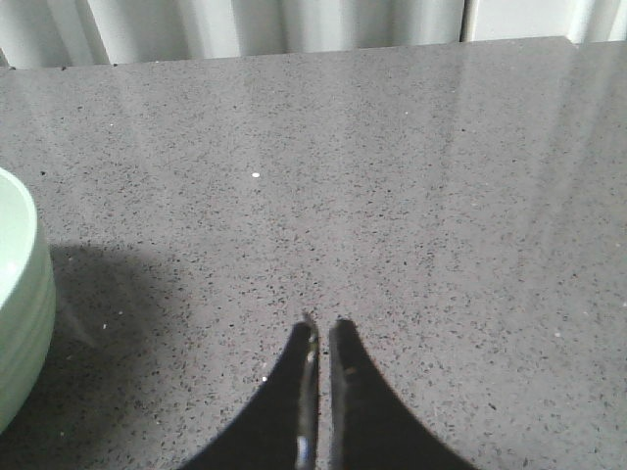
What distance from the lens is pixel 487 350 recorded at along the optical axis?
0.26 m

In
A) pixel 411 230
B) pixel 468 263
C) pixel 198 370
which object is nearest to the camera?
pixel 198 370

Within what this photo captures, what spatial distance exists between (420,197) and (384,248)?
6.2cm

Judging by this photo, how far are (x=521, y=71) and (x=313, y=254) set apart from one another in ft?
1.11

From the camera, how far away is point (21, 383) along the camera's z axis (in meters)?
0.21

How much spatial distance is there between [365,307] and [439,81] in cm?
30.9

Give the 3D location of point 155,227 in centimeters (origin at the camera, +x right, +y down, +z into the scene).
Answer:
(-12.0, 0.2, 35.7)

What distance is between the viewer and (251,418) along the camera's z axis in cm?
7.5

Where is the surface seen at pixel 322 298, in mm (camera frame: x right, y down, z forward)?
(3, 46, 298)

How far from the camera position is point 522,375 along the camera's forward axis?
0.25m

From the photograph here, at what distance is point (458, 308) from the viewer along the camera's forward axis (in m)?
0.29

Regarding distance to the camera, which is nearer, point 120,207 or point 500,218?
point 500,218

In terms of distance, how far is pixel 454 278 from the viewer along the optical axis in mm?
304

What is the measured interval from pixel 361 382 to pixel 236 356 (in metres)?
0.20

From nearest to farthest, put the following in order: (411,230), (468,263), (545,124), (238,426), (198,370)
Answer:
(238,426), (198,370), (468,263), (411,230), (545,124)

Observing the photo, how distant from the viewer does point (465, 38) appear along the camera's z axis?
578 mm

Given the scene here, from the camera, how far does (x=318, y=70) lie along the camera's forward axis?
21.42 inches

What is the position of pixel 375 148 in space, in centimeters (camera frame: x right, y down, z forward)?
(5.1, -6.7, 41.9)

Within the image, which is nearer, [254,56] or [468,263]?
[468,263]

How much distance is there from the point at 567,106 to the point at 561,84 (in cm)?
4.4

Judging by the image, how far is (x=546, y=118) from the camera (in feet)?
1.43

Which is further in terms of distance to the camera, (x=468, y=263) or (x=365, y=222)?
(x=365, y=222)

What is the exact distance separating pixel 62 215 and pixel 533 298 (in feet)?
1.12
